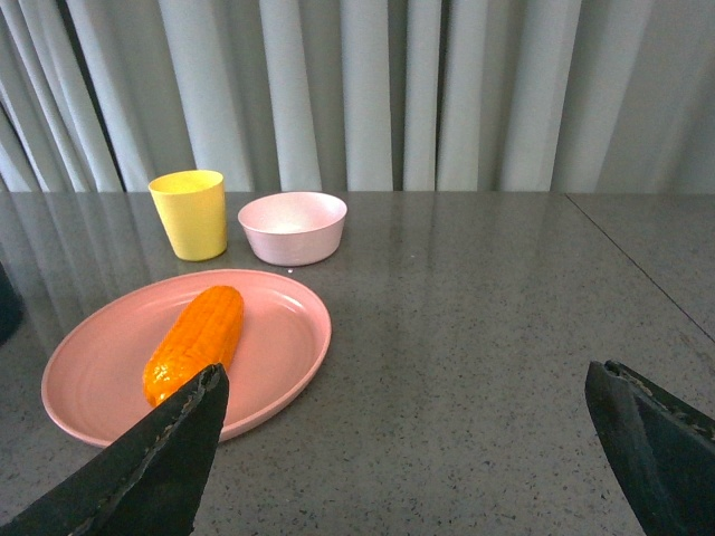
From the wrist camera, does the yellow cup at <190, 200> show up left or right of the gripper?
Left.
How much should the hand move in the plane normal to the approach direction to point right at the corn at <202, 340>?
4.5 inches to the left / 4.7 inches down.
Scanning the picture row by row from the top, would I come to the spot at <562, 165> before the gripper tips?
Yes.
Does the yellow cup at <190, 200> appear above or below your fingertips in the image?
Above.
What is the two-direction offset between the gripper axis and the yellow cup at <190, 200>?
7.1 inches to the left / 3.6 inches down.
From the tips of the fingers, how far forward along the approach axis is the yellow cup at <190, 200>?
Approximately 13.9 inches.
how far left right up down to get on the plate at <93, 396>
7.7 inches to the left / 6.3 inches down.
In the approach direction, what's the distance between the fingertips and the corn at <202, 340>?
Approximately 6.3 inches.
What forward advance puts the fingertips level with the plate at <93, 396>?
Approximately 5.8 inches.
